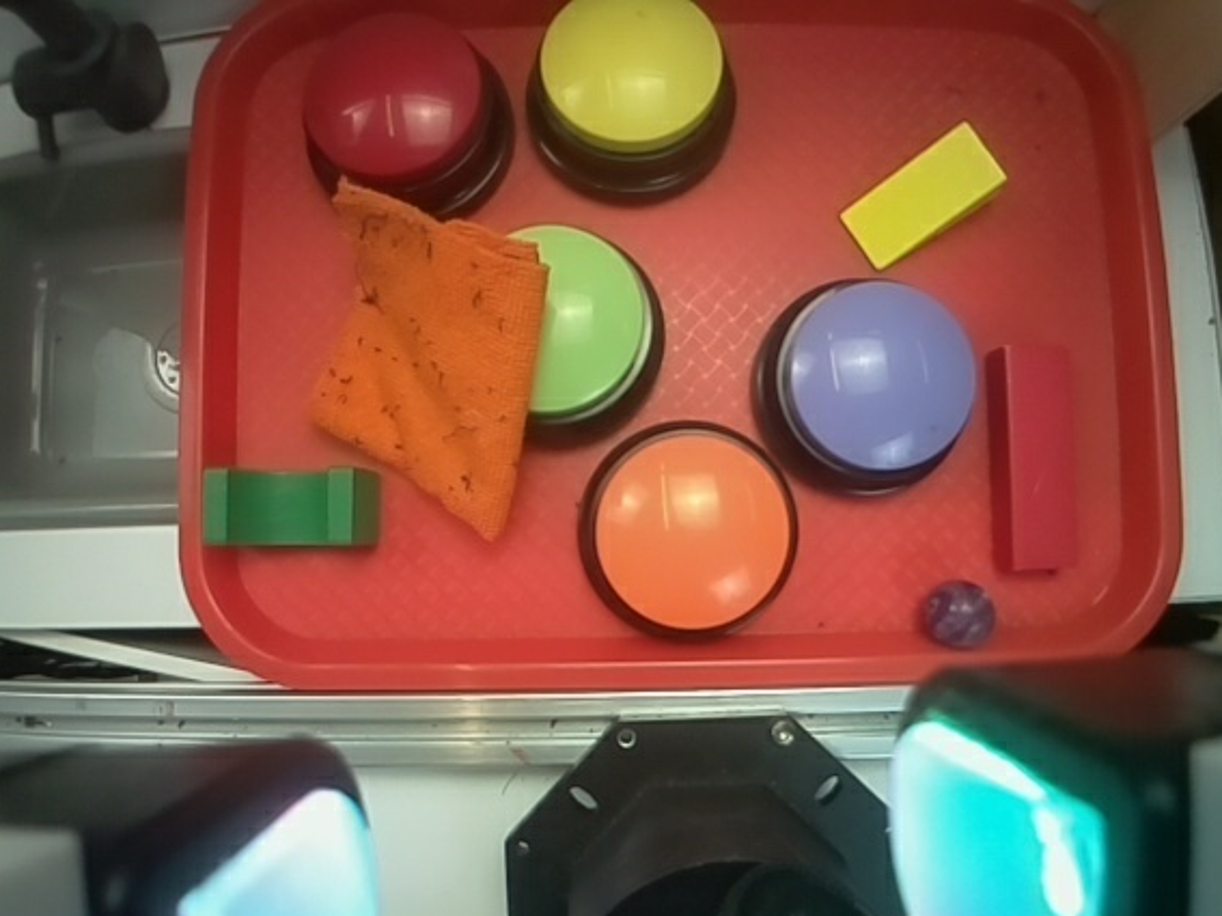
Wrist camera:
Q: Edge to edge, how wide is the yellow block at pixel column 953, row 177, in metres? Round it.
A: Just about 0.03 metres.
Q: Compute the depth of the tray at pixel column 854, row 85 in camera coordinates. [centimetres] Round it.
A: About 30 centimetres from the camera.
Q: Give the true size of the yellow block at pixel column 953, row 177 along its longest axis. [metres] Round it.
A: 0.06 metres.
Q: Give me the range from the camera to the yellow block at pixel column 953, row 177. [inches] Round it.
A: About 11 inches.
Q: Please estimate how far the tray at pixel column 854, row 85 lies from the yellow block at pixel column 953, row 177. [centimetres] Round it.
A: Around 6 centimetres, point to point.
